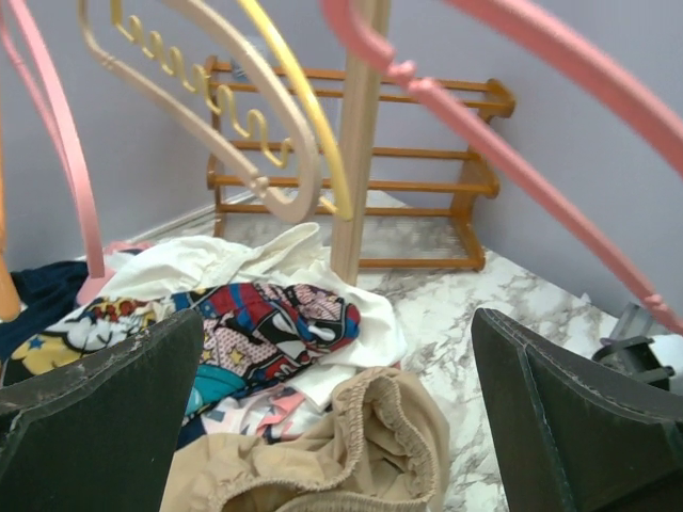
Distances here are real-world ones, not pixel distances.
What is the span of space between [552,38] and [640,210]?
27.48 inches

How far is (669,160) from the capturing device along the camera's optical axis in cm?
21.8

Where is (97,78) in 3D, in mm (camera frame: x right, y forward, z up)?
(-359, 695, 262)

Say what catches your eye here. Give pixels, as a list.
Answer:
- hanger (599, 117)

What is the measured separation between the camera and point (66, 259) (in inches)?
30.86

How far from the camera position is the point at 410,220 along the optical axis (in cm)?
97.6

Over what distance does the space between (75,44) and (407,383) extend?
63.9 centimetres

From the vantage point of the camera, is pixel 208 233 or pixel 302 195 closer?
pixel 302 195

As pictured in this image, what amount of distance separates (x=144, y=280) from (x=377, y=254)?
0.43 metres

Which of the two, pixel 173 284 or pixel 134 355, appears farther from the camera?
pixel 173 284

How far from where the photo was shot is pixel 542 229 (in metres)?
0.88

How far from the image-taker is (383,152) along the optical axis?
87.2 cm

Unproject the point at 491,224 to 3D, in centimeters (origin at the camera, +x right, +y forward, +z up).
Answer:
(31.5, 95.4, 6.6)

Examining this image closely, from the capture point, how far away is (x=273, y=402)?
0.53m

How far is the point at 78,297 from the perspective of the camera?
0.61 m

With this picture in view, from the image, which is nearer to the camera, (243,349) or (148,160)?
(243,349)

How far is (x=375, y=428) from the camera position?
0.51 metres

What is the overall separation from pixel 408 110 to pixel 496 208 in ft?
0.88
